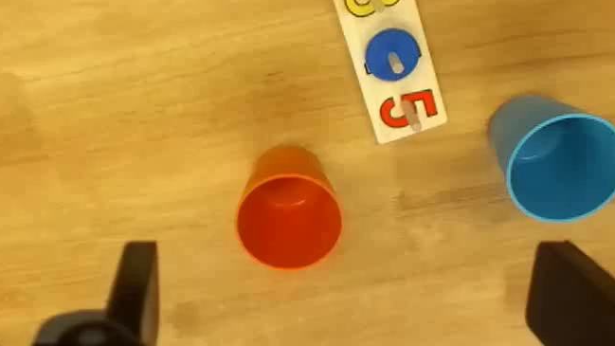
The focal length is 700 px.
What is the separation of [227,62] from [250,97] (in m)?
0.03

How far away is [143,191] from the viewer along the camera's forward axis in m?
0.56

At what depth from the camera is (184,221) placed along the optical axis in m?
0.58

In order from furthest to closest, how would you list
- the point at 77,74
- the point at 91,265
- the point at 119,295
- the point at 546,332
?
the point at 91,265 → the point at 77,74 → the point at 546,332 → the point at 119,295

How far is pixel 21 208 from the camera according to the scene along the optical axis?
567mm

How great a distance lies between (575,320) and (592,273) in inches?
0.41

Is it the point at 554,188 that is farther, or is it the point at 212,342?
the point at 212,342

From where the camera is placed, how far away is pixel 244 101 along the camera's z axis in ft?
1.76

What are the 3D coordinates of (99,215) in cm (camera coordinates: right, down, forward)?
(-17.6, 3.6, 57.2)

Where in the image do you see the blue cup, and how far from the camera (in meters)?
(566,167), 0.536 meters

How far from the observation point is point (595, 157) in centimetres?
51.1

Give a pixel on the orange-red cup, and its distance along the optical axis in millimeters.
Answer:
[290, 220], 566 millimeters

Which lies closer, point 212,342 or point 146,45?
point 146,45

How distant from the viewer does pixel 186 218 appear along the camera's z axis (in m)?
0.57

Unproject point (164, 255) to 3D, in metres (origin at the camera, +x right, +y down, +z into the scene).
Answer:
(-0.123, 0.071, 0.588)

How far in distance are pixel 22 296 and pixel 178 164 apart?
19.8 cm

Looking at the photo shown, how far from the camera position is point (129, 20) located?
51.0 cm

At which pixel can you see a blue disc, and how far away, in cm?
[393, 54], 52.2 cm

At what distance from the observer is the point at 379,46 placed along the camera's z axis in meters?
0.52

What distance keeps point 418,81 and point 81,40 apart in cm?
25.5
